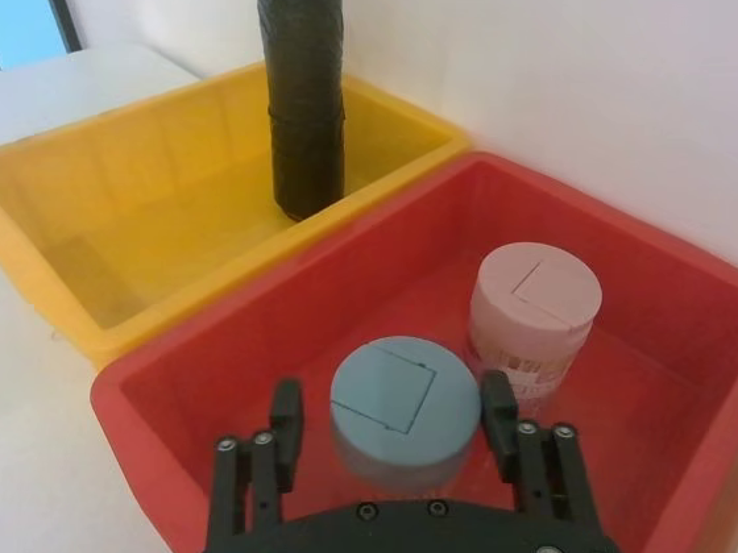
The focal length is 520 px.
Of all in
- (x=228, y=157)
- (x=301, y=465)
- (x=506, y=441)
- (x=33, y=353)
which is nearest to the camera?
(x=506, y=441)

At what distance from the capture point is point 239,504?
13.5cm

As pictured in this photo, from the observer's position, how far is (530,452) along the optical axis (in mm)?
143

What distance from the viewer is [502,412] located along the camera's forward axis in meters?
0.159

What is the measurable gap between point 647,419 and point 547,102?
0.169 metres

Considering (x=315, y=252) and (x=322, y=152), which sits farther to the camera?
(x=322, y=152)

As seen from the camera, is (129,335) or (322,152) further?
(322,152)

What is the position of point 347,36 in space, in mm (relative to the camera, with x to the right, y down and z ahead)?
(-15, -164, 355)

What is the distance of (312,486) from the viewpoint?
0.223 m

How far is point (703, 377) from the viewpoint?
0.252 m

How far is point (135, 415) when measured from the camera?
17.4 centimetres

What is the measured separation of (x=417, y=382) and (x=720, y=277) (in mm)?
157

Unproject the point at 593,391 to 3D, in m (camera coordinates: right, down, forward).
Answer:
(0.113, 0.058, 0.257)

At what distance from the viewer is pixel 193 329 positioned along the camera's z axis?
0.201 meters

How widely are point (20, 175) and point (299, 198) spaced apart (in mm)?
160

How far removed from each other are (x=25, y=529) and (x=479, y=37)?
0.319 meters

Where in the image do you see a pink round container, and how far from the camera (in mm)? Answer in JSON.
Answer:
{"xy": [531, 307], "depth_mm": 197}

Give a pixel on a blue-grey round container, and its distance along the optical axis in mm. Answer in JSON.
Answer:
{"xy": [399, 408], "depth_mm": 162}

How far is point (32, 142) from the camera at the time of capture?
0.295 m
